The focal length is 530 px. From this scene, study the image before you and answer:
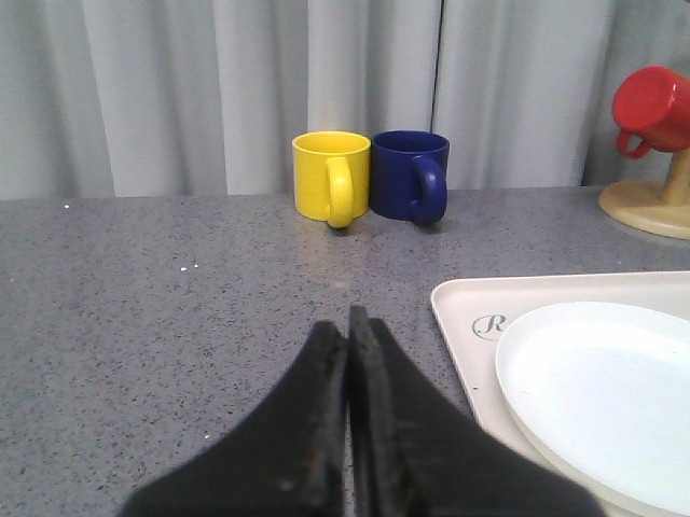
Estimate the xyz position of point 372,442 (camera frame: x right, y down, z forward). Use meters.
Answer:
(0.004, 0.034, 0.086)

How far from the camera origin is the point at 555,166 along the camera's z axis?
2.241 ft

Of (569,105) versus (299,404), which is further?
(569,105)

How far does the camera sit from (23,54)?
60.8 centimetres

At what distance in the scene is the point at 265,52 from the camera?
611 millimetres

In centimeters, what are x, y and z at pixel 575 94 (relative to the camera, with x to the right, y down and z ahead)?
(27.4, -16.8, 63.7)

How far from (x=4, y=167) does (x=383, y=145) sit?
1.505 feet

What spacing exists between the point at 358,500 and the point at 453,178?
0.606 meters

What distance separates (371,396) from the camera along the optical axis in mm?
90

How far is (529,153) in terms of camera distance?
26.62 inches

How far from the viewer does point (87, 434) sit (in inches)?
12.78

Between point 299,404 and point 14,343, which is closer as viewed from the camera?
point 299,404

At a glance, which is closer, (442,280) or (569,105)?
(442,280)

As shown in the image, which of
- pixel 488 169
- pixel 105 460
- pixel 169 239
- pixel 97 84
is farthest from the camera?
pixel 488 169

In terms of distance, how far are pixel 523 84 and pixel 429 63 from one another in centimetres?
12.2

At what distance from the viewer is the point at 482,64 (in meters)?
0.630

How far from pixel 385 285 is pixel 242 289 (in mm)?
129

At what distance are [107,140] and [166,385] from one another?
38.0 centimetres

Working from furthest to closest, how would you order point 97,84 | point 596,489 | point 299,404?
point 97,84 > point 596,489 > point 299,404

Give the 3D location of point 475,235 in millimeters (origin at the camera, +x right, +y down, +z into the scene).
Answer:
(141, 1, 573)

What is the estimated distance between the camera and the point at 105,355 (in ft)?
1.282

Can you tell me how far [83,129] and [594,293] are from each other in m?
0.603

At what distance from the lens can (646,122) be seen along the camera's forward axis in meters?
0.512
